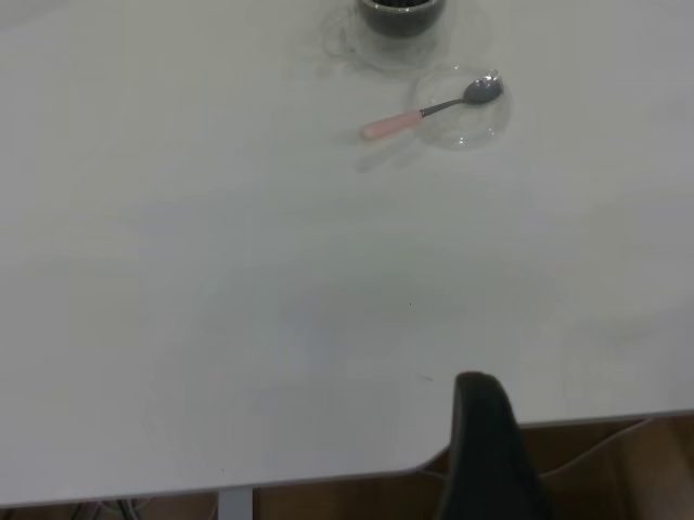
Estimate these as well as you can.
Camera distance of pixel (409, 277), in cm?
50.7
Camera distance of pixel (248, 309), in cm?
50.2
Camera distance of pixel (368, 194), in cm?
54.2
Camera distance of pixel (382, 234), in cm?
52.5
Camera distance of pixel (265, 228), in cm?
53.2
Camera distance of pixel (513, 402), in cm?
46.3
